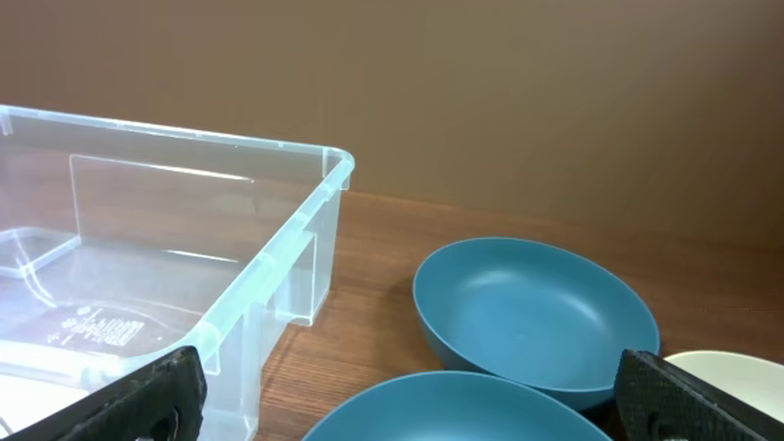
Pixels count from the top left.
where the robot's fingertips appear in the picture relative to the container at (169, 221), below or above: Below.
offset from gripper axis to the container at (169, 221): Left: 10 in and down: 5 in.
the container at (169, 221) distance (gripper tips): 17 in.
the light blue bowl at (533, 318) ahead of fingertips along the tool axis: 10 in.
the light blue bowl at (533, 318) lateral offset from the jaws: Right: 4 in.
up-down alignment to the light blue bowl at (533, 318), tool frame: Down: 8 in.
